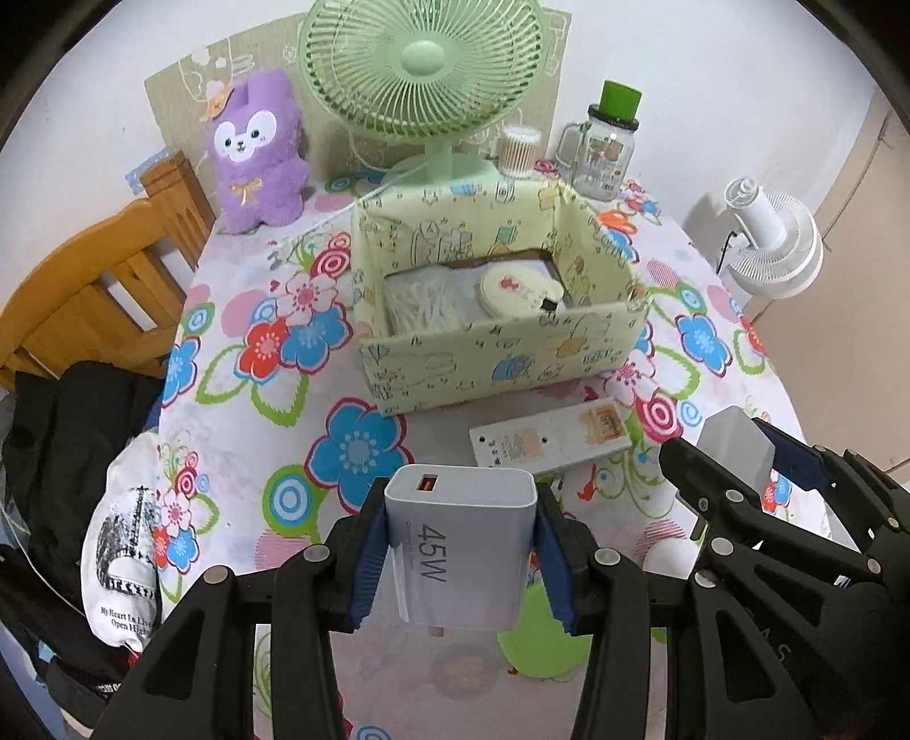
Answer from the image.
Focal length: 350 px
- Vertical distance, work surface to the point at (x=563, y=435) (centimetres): 2.0
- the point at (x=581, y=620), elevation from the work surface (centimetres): 18.0
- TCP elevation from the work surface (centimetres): 12.0
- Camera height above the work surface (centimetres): 25.2
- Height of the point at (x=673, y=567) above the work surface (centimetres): 1.6
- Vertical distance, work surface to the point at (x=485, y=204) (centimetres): 8.2
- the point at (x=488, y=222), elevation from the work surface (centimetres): 6.3
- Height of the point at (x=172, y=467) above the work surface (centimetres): 0.0
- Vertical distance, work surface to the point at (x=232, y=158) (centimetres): 11.5
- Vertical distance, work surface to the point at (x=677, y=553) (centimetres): 1.6
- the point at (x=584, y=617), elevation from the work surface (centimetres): 18.0
